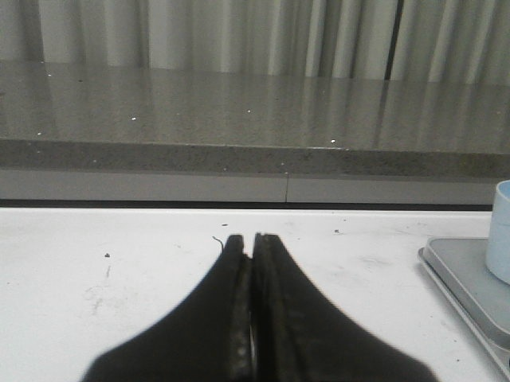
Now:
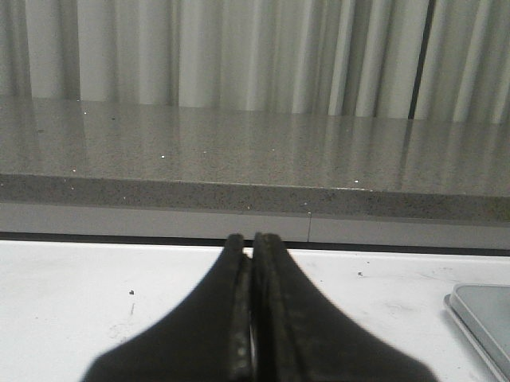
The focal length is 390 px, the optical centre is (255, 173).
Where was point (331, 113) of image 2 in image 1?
[308, 74]
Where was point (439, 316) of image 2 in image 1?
[413, 268]
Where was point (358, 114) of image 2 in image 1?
[334, 76]
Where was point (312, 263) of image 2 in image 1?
[290, 222]
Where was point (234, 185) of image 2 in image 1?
[210, 145]
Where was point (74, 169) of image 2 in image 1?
[39, 133]
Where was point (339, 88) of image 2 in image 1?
[315, 49]
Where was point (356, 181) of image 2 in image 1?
[333, 140]
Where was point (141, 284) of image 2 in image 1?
[117, 247]
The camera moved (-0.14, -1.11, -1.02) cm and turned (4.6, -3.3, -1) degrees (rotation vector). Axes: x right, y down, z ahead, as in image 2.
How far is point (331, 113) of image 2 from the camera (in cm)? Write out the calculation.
Match in image 1: (308, 74)
Lens distortion: small
With the camera's turn undone = (308, 74) rotated by (-4.6, 3.3, 1) degrees = (331, 107)
Parallax in y = 107 − 113 = -6 px, too small to triangulate
Depth ≈ 110.4 cm
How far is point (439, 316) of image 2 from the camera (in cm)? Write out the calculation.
Match in image 1: (413, 268)
Lens distortion: small
With the camera's turn undone = (413, 268) rotated by (-4.6, 3.3, 1) degrees = (442, 308)
Parallax in y = 308 − 316 = -8 px, too small to triangulate
Depth ≈ 43.2 cm
